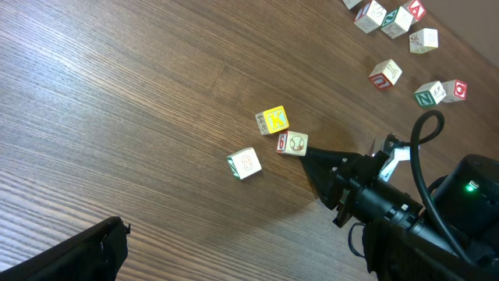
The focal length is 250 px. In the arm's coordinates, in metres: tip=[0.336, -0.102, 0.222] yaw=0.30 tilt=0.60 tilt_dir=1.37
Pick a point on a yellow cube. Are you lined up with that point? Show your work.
Yellow cube: at (273, 122)
Going straight down, the gripper lands at: (190, 178)
Error right in the image ≈ 0.097 m
Error up in the image ≈ 0.073 m
Image right, in the arm's axes = (cos(yaw), sin(yaw)) = (cos(0.30), sin(0.30)) = (0.955, 0.296)
Image up, in the arm's axes = (-sin(yaw), cos(yaw)) = (-0.296, 0.955)
Move = error right * image right + error up * image up = 0.097 * (0.955, 0.296) + 0.073 * (-0.296, 0.955) = (0.071, 0.098) m
New position = tip + move = (0.336, -0.102) + (0.071, 0.098) = (0.407, -0.004) m
Distance to move = sqrt(0.071^2 + 0.098^2) = 0.121 m
Lined up (within 0.02 m)? 0.121 >= 0.02, so no
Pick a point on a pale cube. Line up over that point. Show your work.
Pale cube: at (243, 161)
Going straight down, the gripper lands at: (190, 178)
Error right in the image ≈ 0.059 m
Error up in the image ≈ 0.022 m
Image right, in the arm's axes = (cos(yaw), sin(yaw)) = (cos(0.30), sin(0.30)) = (0.955, 0.296)
Image up, in the arm's axes = (-sin(yaw), cos(yaw)) = (-0.296, 0.955)
Move = error right * image right + error up * image up = 0.059 * (0.955, 0.296) + 0.022 * (-0.296, 0.955) = (0.050, 0.038) m
New position = tip + move = (0.336, -0.102) + (0.050, 0.038) = (0.386, -0.064) m
Distance to move = sqrt(0.050^2 + 0.038^2) = 0.063 m
Already lined up (within 0.02 m)? 0.063 >= 0.02, so no
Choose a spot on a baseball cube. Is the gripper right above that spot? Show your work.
Baseball cube: at (293, 140)
Going straight down, the gripper lands at: (190, 178)
Error right in the image ≈ 0.126 m
Error up in the image ≈ 0.050 m
Image right, in the arm's axes = (cos(yaw), sin(yaw)) = (cos(0.30), sin(0.30)) = (0.955, 0.296)
Image up, in the arm's axes = (-sin(yaw), cos(yaw)) = (-0.296, 0.955)
Move = error right * image right + error up * image up = 0.126 * (0.955, 0.296) + 0.050 * (-0.296, 0.955) = (0.106, 0.085) m
New position = tip + move = (0.336, -0.102) + (0.106, 0.085) = (0.442, -0.017) m
Distance to move = sqrt(0.106^2 + 0.085^2) = 0.136 m
Lined up (within 0.02 m)? 0.136 >= 0.02, so no
